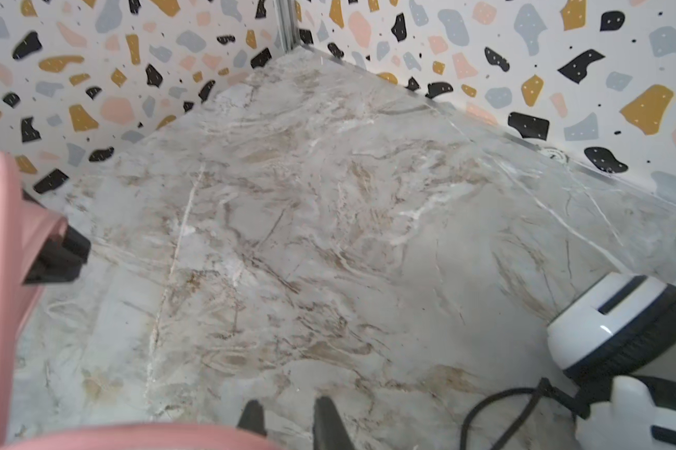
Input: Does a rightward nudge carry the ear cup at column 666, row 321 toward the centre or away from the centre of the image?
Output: away from the centre
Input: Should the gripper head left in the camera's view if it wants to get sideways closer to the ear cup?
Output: no
